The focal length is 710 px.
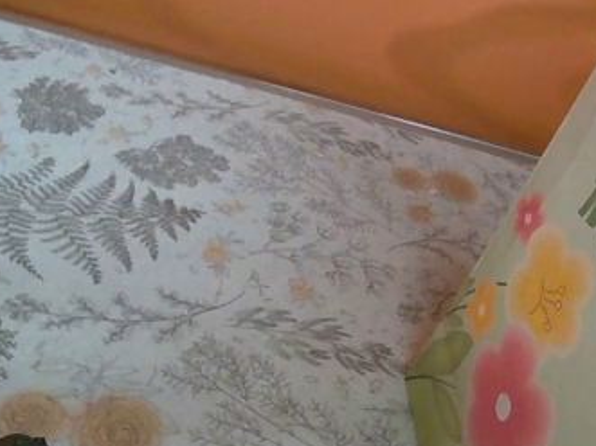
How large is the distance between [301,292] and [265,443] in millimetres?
107

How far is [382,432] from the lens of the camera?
1.263 feet

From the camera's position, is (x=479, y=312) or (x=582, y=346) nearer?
(x=582, y=346)

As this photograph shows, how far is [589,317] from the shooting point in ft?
0.82

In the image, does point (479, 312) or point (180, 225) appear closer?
point (479, 312)

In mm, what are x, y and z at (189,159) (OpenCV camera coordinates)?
(-74, -45, 501)

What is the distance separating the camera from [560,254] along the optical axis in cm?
27.4

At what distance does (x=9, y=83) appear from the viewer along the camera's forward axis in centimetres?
50.7

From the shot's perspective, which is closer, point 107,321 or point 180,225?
point 107,321

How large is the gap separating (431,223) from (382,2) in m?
0.19

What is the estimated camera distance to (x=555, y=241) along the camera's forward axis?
0.28 metres

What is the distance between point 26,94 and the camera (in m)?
0.50

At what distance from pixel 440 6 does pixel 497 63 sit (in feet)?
0.25

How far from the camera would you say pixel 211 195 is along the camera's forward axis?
1.582 ft

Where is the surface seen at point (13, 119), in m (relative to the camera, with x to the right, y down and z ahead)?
(-0.185, -0.068, 0.482)

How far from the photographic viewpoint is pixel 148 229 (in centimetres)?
44.5

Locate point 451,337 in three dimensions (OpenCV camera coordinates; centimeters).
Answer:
(8.0, 5.9, 35.9)

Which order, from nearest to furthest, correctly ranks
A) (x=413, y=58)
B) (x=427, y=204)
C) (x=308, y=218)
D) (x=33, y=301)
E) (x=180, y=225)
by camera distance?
(x=33, y=301) → (x=180, y=225) → (x=308, y=218) → (x=427, y=204) → (x=413, y=58)

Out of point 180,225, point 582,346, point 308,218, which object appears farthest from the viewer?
point 308,218

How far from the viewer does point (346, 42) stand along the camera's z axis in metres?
0.60

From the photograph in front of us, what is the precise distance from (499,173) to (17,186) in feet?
1.23

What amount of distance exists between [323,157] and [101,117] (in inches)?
6.36

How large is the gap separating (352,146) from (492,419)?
11.85 inches
